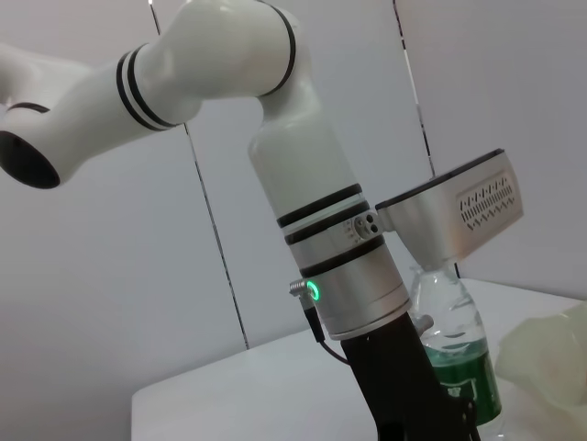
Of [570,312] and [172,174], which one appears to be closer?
[570,312]

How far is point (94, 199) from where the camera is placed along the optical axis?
33.38 inches

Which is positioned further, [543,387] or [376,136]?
[376,136]

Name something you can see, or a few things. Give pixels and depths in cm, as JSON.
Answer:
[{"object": "bottle", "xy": [456, 363], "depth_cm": 44.4}]

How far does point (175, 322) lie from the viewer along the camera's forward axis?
88.7cm

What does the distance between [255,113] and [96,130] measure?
53.2 centimetres

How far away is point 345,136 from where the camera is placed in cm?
94.9

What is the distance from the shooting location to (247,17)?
0.33 meters

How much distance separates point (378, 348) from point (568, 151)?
495 millimetres

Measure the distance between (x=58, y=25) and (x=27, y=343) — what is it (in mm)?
468

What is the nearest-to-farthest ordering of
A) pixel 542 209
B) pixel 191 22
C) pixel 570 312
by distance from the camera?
pixel 191 22 < pixel 570 312 < pixel 542 209

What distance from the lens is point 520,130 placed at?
775mm

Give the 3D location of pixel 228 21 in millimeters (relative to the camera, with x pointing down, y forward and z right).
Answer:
(-118, 328, -42)

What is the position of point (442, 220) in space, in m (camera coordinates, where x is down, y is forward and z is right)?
(-0.001, 0.343, 0.088)

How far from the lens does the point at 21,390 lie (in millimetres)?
827

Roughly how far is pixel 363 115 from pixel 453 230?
640mm

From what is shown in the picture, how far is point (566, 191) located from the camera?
0.73 meters

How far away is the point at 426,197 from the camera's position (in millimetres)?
343
